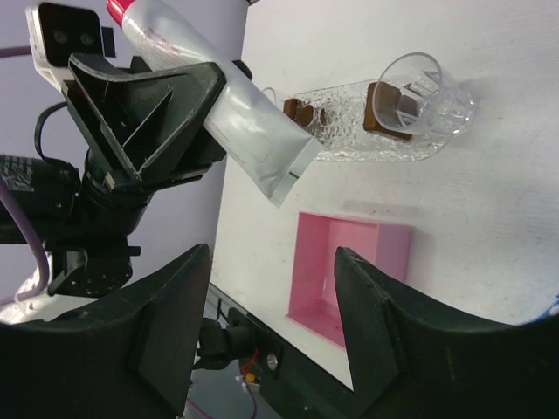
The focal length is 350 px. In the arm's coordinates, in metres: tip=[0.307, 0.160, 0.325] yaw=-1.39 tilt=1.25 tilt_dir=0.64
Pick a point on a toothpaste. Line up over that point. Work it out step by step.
Toothpaste: pixel (274, 150)
Where the gripper would land: (530, 257)
Offset right in the picture ≈ -0.011 m
Offset up in the picture ≈ 0.050 m
Picture right, in the arm's axes = (cos(yaw), sin(yaw)) = (cos(-1.39), sin(-1.39)) = (0.180, -0.984)
Picture up, in the arm's axes = (-sin(yaw), cos(yaw)) = (0.984, 0.180)
Move = offset right × picture right + offset up × picture up = -0.011 × (0.180, -0.984) + 0.050 × (0.984, 0.180) = (0.047, 0.020) m
Goal = tip + move = (0.307, 0.160) + (0.047, 0.020) = (0.354, 0.180) m
Length of the move = √(0.047² + 0.020²) = 0.051 m
Lined up before the move (within 0.02 m)? 0.051 ≥ 0.02, so no
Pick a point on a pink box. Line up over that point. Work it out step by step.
Pink box: pixel (383, 243)
Where the gripper would land: (530, 257)
Offset right in the picture ≈ -0.133 m
Offset up in the picture ≈ 0.017 m
Picture right, in the arm's axes = (cos(yaw), sin(yaw)) = (cos(-1.39), sin(-1.39)) = (0.180, -0.984)
Picture up, in the arm's axes = (-sin(yaw), cos(yaw)) = (0.984, 0.180)
Move = offset right × picture right + offset up × picture up = -0.133 × (0.180, -0.984) + 0.017 × (0.984, 0.180) = (-0.007, 0.134) m
Goal = tip + move = (0.307, 0.160) + (-0.007, 0.134) = (0.300, 0.294) m
Length of the move = √((-0.007)² + 0.134²) = 0.134 m
Lined up before the move (within 0.02 m)? 0.134 ≥ 0.02, so no
